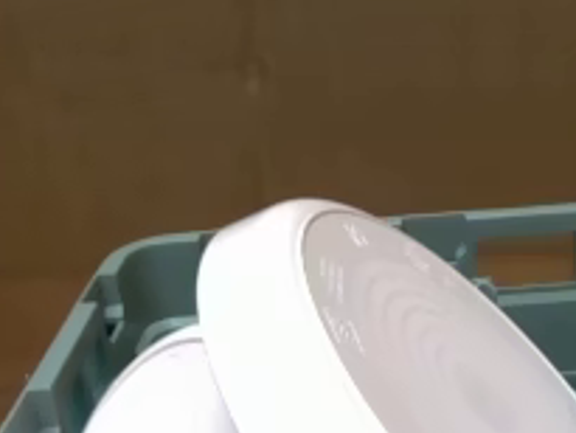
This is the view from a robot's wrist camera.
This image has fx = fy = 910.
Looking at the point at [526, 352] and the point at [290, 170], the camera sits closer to the point at [526, 352].
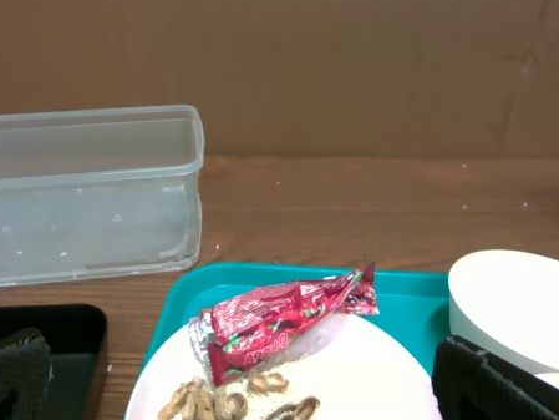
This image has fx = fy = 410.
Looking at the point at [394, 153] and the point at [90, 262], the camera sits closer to the point at [90, 262].
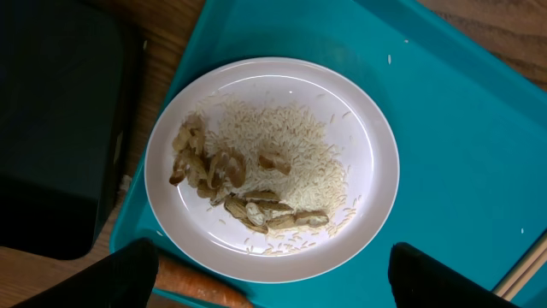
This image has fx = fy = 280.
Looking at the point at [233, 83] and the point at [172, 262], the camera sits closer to the point at [233, 83].
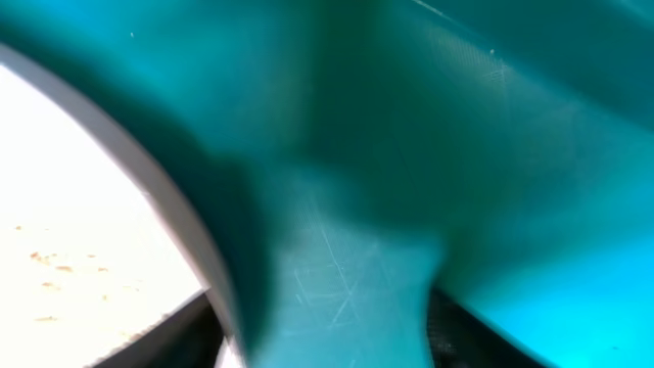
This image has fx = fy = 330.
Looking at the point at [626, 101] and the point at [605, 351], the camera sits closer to the point at [626, 101].
